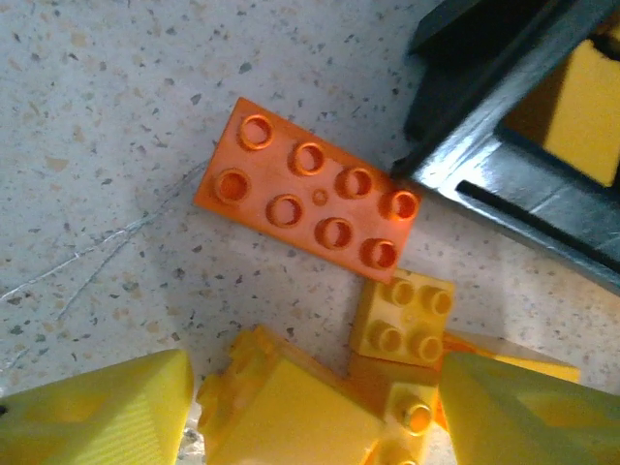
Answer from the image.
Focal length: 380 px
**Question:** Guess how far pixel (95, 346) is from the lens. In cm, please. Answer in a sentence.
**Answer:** The range from the camera to pixel (95, 346) is 10.9 centimetres.

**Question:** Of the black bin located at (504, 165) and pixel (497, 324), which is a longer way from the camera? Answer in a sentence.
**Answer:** Of the two, the black bin located at (504, 165) and pixel (497, 324), the farther is pixel (497, 324).

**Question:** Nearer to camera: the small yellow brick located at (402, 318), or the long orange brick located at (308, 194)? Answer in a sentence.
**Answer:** The nearer to the camera, of the small yellow brick located at (402, 318) and the long orange brick located at (308, 194), is the long orange brick.

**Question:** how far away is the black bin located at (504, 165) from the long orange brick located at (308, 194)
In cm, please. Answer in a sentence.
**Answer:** Measured in 3D, the distance from the long orange brick located at (308, 194) to the black bin located at (504, 165) is 5.4 centimetres.

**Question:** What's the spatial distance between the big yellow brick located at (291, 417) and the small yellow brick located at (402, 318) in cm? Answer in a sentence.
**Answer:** As the crow flies, the big yellow brick located at (291, 417) to the small yellow brick located at (402, 318) is 5.3 centimetres.

